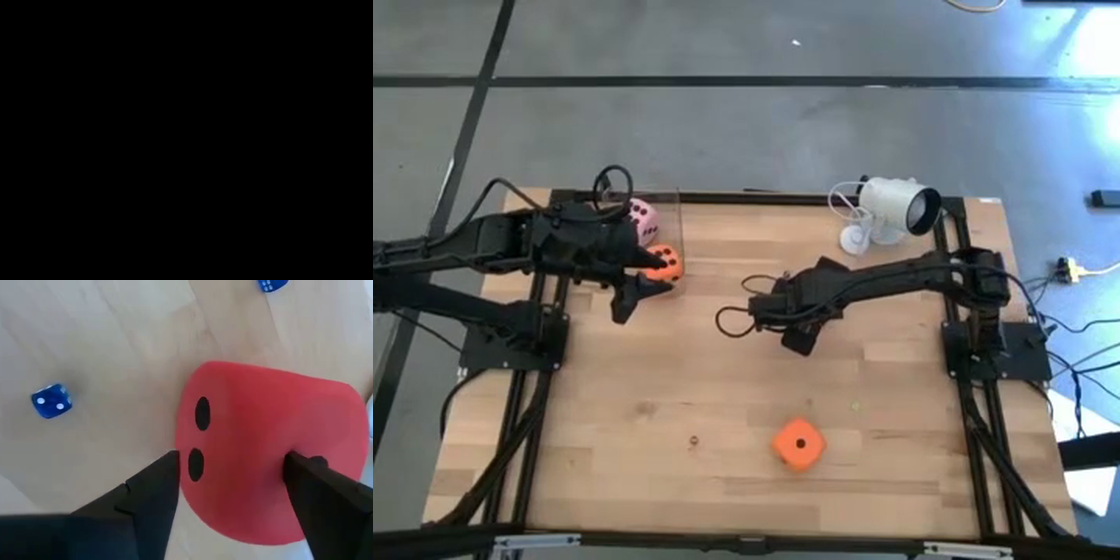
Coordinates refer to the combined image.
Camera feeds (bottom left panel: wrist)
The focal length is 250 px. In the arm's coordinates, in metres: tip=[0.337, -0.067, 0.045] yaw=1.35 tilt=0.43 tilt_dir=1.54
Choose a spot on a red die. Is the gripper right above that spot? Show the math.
Red die: at (275, 467)
Where the gripper would land: (235, 461)
Offset right in the picture: about 0.010 m
Offset up in the picture: about 0.002 m
Picture right, in the arm's axes = (cos(yaw), sin(yaw)) = (cos(1.35), sin(1.35)) = (0.219, 0.976)
Picture up, in the arm's axes = (-sin(yaw), cos(yaw)) = (-0.976, 0.219)
Move = offset right * picture right + offset up * picture up = 0.010 * (0.219, 0.976) + 0.002 * (-0.976, 0.219) = (0.000, 0.010) m
Goal = tip + move = (0.337, -0.067) + (0.000, 0.010) = (0.337, -0.057) m
Distance to move = sqrt(0.000^2 + 0.010^2) = 0.010 m
Lined up (within 0.02 m)? 0.010 < 0.02, so yes
